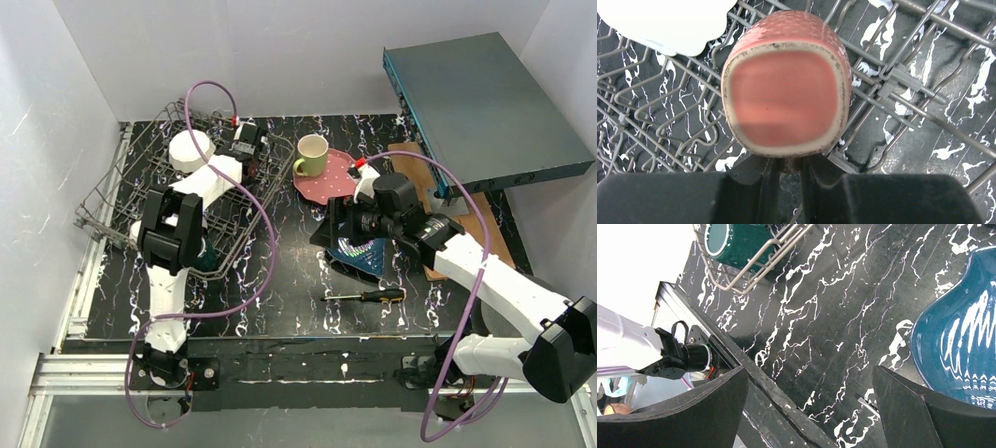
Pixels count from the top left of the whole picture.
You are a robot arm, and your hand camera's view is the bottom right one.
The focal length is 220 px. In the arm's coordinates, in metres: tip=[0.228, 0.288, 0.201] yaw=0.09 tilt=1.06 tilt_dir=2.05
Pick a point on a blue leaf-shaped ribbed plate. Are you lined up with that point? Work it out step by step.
Blue leaf-shaped ribbed plate: at (984, 318)
Going straight down, the gripper lands at: (881, 360)
Error right in the image ≈ 0.116 m
Error up in the image ≈ 0.046 m
Image right, in the arm's axes = (cos(yaw), sin(yaw)) = (cos(0.09), sin(0.09)) = (0.996, 0.090)
Image up, in the arm's axes = (-sin(yaw), cos(yaw)) = (-0.090, 0.996)
Move = error right × image right + error up × image up = 0.116 × (0.996, 0.090) + 0.046 × (-0.090, 0.996) = (0.111, 0.056) m
Goal = tip + move = (0.228, 0.288) + (0.111, 0.056) = (0.339, 0.344) m
Length of the move = √(0.111² + 0.056²) = 0.124 m
Lined up (within 0.02 m)? 0.124 ≥ 0.02, so no
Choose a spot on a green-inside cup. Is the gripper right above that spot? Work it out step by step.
Green-inside cup: at (732, 239)
Going straight down, the gripper lands at: (881, 360)
Error right in the image ≈ -0.195 m
Error up in the image ≈ 0.188 m
Image right, in the arm's axes = (cos(yaw), sin(yaw)) = (cos(0.09), sin(0.09)) = (0.996, 0.090)
Image up, in the arm's axes = (-sin(yaw), cos(yaw)) = (-0.090, 0.996)
Move = error right × image right + error up × image up = -0.195 × (0.996, 0.090) + 0.188 × (-0.090, 0.996) = (-0.211, 0.170) m
Goal = tip + move = (0.228, 0.288) + (-0.211, 0.170) = (0.017, 0.458) m
Length of the move = √((-0.211)² + 0.170²) = 0.271 m
Lined up (within 0.02 m)? 0.271 ≥ 0.02, so no
